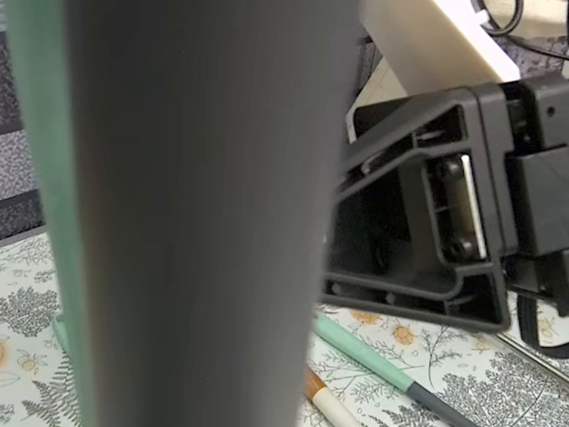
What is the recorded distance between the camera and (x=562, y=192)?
0.174 m

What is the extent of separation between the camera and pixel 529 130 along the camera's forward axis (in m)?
0.175

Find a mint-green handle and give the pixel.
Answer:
(25, 44)

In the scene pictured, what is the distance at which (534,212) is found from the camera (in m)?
0.172

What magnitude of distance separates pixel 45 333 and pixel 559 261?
1.412 feet

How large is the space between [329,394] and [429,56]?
330mm

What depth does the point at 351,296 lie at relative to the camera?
17.8cm

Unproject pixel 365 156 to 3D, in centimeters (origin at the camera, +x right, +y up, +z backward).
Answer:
(2.2, 1.6, -17.4)

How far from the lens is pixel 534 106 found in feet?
0.560

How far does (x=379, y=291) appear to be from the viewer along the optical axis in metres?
0.180

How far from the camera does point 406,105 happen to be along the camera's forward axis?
180 millimetres

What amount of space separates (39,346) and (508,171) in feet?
1.392

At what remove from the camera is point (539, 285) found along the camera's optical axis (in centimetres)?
18.2

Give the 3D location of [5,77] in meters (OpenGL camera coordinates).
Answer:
(-0.286, 0.129, -0.530)

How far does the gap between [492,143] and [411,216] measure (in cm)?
2.9
